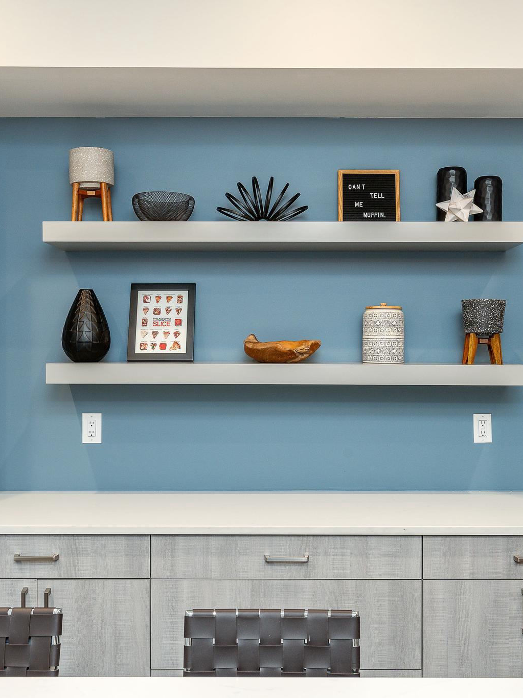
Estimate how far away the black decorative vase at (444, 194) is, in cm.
324.0
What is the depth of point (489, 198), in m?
3.180
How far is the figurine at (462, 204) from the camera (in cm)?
313.6
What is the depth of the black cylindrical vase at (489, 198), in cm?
323.6
